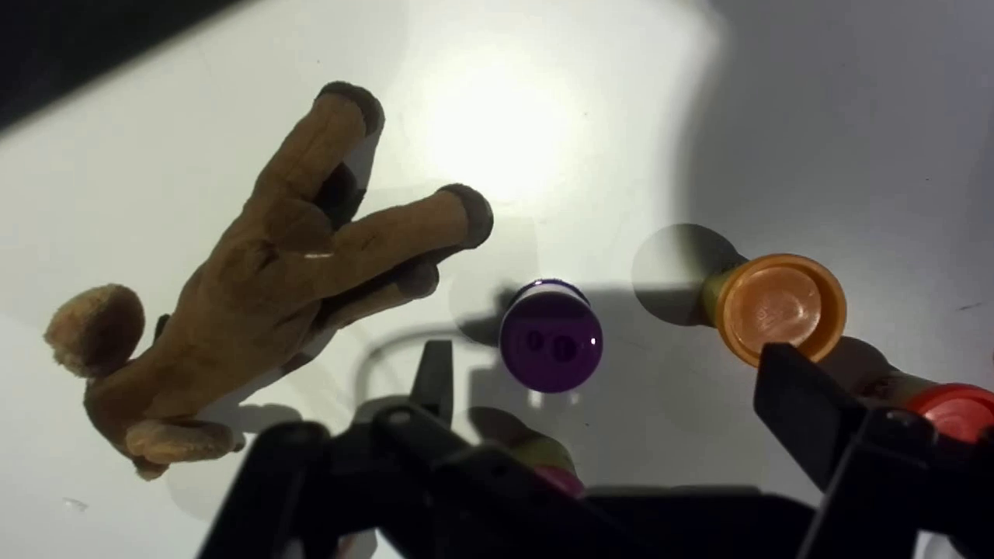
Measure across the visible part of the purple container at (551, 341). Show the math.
True span ≈ 4.4 cm
Edges: (502, 356), (596, 318)
Span in the image = √((596 − 502)² + (356 − 318)²) = 101 px
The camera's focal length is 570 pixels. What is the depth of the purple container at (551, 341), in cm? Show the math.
Distance = focal length × true span ÷ span in the image = 570 × 4.4 ÷ 101 = 24.8 cm
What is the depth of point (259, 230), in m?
0.232
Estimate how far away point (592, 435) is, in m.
0.309
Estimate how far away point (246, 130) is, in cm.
30.4
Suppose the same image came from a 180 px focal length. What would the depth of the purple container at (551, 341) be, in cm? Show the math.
Distance = focal length × true span ÷ span in the image = 180 × 4.4 ÷ 101 = 7.8 cm
